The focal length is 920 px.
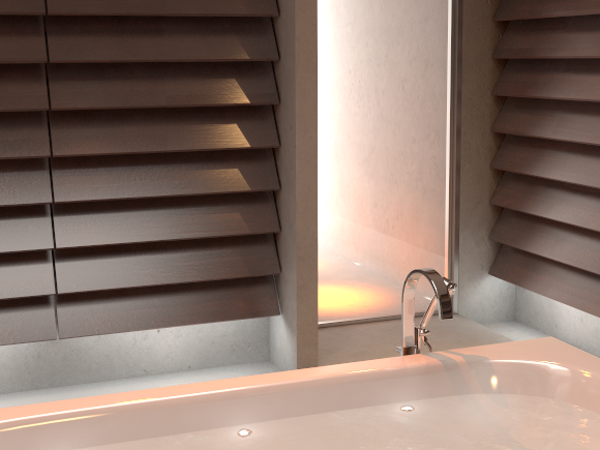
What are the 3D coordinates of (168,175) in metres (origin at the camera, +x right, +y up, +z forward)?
(-0.56, 0.21, 3.88)

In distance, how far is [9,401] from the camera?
3826mm

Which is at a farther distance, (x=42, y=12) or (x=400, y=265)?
(x=400, y=265)

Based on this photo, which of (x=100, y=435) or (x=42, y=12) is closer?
(x=100, y=435)

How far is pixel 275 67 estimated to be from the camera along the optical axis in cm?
401

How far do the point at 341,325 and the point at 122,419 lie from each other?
2.49 meters

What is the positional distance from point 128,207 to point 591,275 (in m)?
2.11

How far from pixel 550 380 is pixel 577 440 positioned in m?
0.30

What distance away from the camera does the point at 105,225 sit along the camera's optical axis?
382 centimetres

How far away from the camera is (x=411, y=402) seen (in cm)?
251

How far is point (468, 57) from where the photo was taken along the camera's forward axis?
4.65 metres

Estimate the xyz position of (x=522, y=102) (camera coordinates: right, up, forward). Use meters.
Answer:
(1.12, 0.62, 4.63)

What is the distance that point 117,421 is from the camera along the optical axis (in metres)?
2.26

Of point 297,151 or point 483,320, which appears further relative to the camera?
point 483,320

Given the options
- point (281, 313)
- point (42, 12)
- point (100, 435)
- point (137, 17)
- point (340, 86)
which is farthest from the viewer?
point (340, 86)

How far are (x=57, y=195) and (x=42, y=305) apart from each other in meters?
0.48

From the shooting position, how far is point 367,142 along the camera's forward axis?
4.56m

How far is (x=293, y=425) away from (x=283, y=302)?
1.76 m

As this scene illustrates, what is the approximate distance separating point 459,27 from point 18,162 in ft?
7.50

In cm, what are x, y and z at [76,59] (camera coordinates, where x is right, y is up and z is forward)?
(-90, 66, 362)

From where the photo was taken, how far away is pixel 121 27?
3736mm

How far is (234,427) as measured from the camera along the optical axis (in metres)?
2.34

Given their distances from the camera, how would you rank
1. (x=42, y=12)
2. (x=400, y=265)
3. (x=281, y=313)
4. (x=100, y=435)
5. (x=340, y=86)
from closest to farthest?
1. (x=100, y=435)
2. (x=42, y=12)
3. (x=281, y=313)
4. (x=340, y=86)
5. (x=400, y=265)
